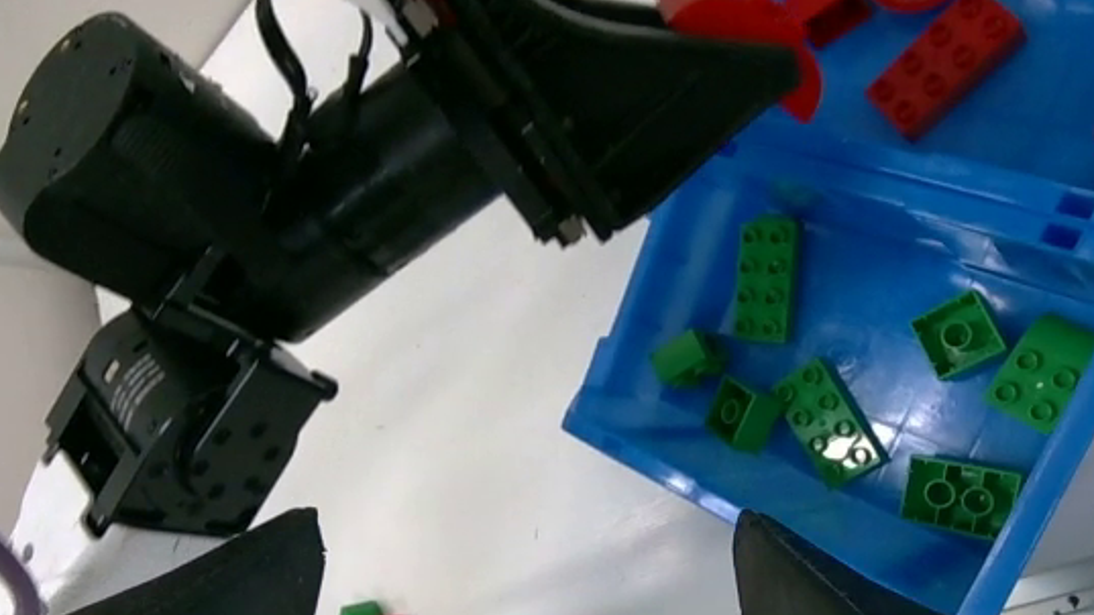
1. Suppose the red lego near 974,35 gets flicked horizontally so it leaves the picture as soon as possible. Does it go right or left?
right
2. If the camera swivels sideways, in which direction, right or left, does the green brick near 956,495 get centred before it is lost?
right
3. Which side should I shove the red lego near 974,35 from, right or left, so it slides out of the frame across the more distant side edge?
right
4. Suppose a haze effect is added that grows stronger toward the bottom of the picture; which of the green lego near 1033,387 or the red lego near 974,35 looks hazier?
the green lego
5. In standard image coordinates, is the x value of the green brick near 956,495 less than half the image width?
no
